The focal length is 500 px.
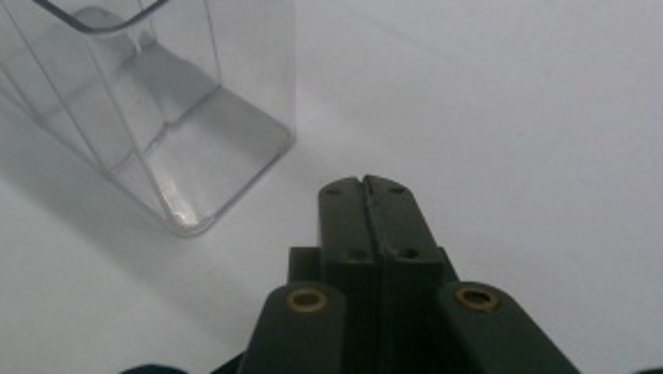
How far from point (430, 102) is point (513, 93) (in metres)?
0.036

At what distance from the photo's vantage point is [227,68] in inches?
5.35

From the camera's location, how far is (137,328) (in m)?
0.150

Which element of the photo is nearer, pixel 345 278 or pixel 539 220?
pixel 345 278

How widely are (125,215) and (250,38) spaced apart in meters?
0.078

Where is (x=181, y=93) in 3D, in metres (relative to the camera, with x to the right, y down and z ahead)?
(-0.039, -0.024, 0.128)

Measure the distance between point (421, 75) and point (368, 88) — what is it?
0.024m

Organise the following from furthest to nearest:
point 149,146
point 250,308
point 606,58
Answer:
point 606,58
point 250,308
point 149,146

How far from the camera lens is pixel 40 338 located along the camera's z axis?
0.147 meters

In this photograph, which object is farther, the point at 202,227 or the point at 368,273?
the point at 202,227

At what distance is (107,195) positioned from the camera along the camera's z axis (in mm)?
175

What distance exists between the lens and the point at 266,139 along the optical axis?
6.90 inches

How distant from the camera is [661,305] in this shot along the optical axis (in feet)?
0.532

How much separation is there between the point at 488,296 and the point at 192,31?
0.090 metres

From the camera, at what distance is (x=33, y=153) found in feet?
0.602

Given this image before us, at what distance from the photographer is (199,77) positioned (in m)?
0.130

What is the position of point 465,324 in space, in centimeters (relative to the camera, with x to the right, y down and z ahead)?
(1.7, 1.8, 6.6)

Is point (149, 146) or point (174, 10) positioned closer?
point (174, 10)

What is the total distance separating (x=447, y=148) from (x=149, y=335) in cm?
12.3

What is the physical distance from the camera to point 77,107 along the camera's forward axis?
135mm

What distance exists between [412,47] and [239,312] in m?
0.137

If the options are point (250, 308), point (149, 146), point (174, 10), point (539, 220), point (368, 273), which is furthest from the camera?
point (539, 220)

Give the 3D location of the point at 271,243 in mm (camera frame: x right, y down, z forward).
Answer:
(-20, 19, 167)
